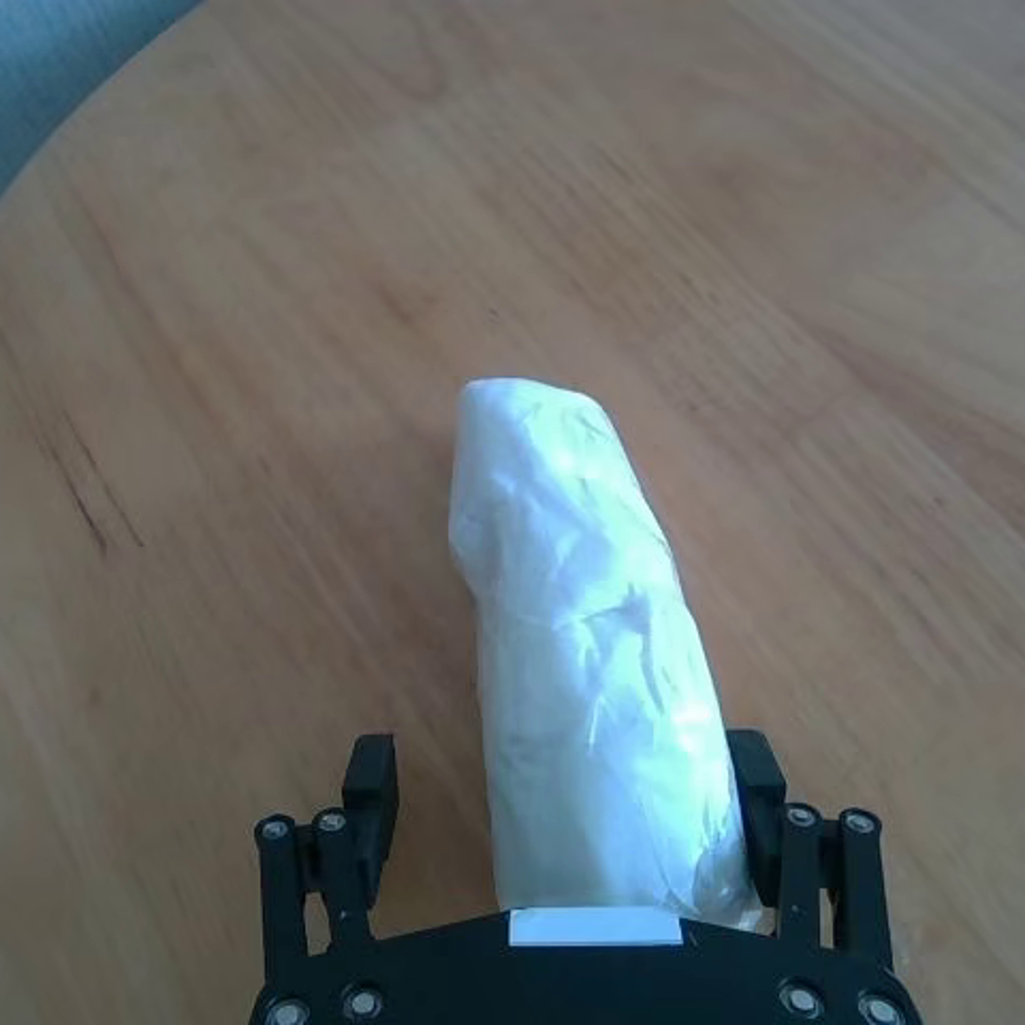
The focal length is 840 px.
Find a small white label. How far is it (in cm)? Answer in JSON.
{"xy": [618, 929], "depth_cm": 10.5}
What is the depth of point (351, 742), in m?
0.193
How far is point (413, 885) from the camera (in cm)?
17.9
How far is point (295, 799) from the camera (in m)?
0.188
